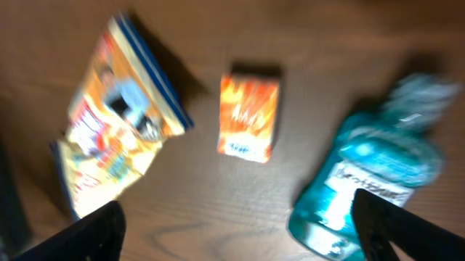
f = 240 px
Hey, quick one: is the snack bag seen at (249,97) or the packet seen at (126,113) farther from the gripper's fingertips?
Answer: packet
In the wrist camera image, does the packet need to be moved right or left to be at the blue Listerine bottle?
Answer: right
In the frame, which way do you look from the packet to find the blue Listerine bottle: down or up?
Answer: down
